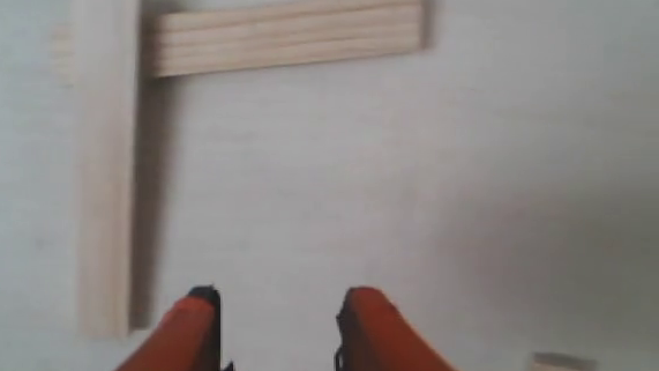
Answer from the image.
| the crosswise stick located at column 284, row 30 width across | 0.7 inches |
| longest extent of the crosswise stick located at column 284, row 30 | 3.3 inches |
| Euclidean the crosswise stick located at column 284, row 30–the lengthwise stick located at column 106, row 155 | 2.5 inches |
